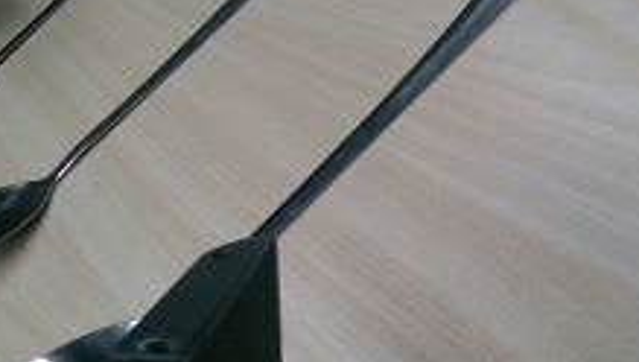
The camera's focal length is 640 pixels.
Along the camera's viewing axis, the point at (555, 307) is 13 centimeters out.
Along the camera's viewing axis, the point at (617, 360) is 11 centimeters out.
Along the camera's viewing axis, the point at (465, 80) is 17 centimeters out.
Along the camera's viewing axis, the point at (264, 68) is 22 centimeters out.
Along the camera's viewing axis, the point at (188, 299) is 8 centimeters out.
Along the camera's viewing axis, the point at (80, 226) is 22 centimeters out.
